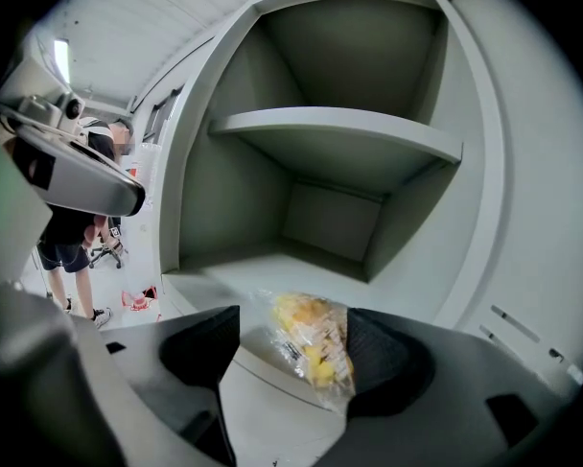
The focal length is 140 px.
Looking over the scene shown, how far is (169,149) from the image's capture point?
0.112 metres

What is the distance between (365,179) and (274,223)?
27.6 cm

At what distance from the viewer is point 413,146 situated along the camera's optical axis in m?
0.086

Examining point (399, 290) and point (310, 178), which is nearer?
point (399, 290)

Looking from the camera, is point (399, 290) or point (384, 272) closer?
point (399, 290)

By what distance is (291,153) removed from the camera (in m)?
0.240

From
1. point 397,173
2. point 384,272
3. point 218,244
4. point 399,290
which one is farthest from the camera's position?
point 218,244

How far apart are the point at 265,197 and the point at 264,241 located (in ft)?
0.402

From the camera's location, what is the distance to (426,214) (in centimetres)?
12.2

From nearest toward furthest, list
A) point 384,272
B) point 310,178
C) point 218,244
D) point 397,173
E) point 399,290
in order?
point 399,290, point 397,173, point 384,272, point 218,244, point 310,178

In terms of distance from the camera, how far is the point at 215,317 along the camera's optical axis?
0.063m

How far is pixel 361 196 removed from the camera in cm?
40.2

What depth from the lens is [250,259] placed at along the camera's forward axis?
26.6cm

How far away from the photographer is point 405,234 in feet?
0.552

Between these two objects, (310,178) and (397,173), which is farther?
(310,178)

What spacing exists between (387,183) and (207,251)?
0.359m

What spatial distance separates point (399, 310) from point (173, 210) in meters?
0.267

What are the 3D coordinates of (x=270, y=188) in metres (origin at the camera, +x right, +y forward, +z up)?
(-0.052, 0.355, 0.114)

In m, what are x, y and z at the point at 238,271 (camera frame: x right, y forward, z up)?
(-0.082, 0.211, -0.059)

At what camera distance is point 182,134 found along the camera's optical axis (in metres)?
0.116

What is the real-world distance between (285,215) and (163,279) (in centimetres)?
39.0

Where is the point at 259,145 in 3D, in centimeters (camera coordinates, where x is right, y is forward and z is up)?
(-5.8, 23.3, 15.8)

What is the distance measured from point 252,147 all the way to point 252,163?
0.031m
